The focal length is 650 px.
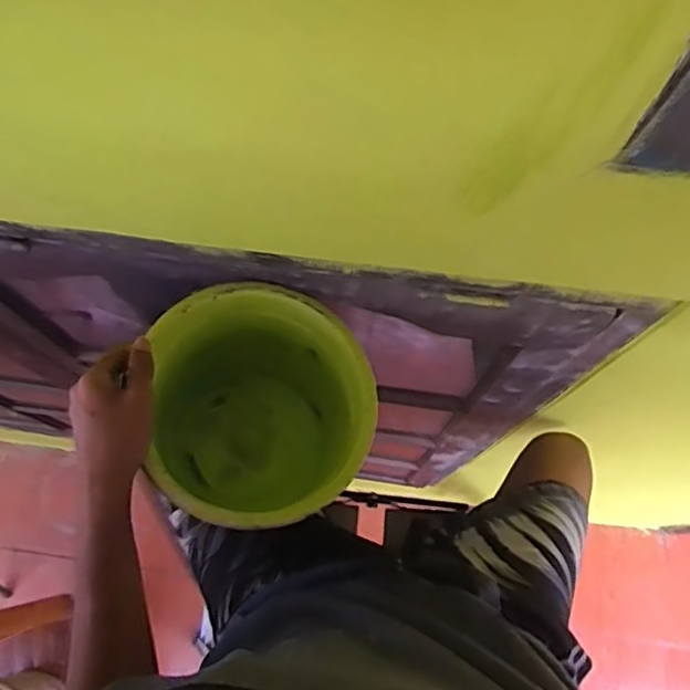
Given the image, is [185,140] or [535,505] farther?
[185,140]

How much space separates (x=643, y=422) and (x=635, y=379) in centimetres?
16.1

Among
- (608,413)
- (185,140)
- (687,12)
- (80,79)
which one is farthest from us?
(608,413)

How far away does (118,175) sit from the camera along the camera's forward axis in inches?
49.11

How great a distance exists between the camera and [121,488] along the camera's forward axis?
52.9cm

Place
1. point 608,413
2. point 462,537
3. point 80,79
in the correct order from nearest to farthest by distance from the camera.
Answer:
1. point 462,537
2. point 80,79
3. point 608,413

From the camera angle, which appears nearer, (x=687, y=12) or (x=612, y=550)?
(x=687, y=12)

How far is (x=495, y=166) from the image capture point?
1.283 ft

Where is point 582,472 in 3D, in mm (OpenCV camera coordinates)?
(352, 190, 968)

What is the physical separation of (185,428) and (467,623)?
375 millimetres

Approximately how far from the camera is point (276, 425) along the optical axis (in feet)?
2.507

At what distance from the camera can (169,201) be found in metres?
1.180

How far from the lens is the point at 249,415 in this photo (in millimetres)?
767

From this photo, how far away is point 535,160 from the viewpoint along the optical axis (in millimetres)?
376

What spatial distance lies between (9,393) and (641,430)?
6.672ft

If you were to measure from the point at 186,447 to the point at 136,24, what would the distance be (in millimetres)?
574

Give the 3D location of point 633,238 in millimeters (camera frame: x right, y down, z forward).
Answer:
(228, -84, 516)

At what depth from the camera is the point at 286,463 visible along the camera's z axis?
2.451 feet

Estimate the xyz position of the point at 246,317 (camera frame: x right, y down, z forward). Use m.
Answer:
(-0.099, -0.027, 0.649)

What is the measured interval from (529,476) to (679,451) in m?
1.570

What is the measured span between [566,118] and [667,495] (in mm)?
2315

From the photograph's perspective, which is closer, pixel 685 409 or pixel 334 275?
pixel 334 275

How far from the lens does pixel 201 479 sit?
0.727 m
